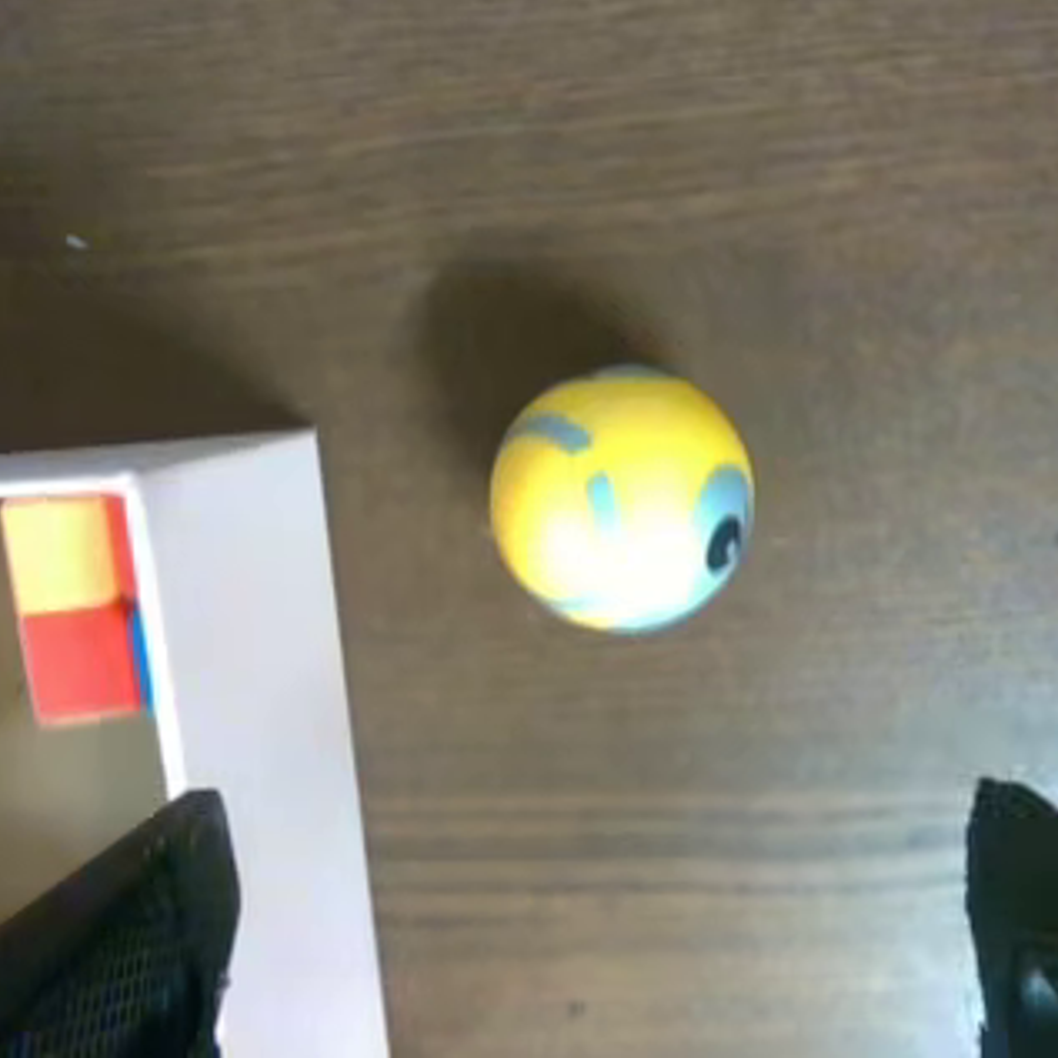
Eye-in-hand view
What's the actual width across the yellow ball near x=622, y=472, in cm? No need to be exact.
6
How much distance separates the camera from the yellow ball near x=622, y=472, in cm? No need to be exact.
22
